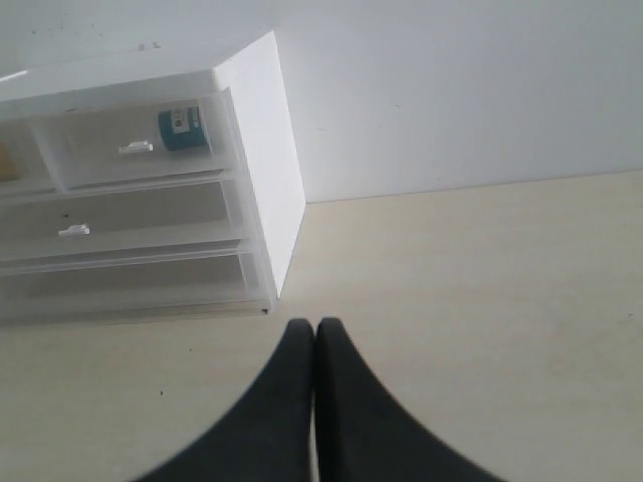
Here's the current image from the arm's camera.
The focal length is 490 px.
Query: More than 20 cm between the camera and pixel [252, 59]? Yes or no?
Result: Yes
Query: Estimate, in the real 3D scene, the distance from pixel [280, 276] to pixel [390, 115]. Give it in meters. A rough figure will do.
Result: About 0.25 m
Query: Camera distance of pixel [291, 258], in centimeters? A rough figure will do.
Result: About 56 cm
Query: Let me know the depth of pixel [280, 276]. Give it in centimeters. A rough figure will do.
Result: About 50 cm
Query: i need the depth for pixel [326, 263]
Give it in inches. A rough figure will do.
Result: About 21 in
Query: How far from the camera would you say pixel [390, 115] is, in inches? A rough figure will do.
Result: About 24 in
